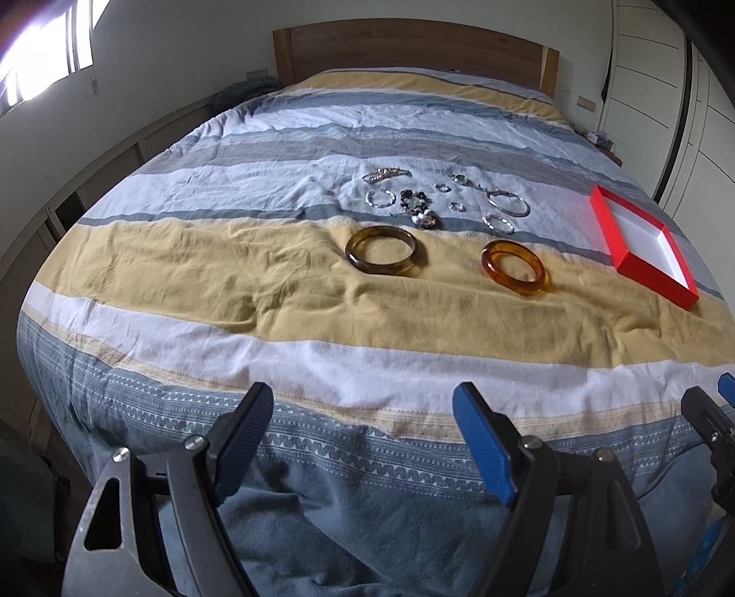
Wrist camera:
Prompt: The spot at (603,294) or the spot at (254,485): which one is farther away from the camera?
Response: The spot at (603,294).

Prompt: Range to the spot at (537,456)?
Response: 63 mm.

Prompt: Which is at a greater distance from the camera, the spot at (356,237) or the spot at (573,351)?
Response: The spot at (356,237).

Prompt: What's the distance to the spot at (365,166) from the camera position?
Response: 414 mm.

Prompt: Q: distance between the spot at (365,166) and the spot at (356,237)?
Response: 195 mm.

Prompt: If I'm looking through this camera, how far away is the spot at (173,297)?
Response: 258 mm.

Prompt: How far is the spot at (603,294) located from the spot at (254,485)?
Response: 390 mm.

